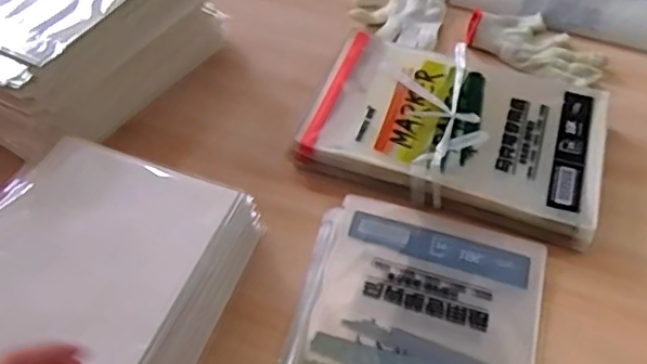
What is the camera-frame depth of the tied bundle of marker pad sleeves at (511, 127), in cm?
72.4
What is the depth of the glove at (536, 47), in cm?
83.8
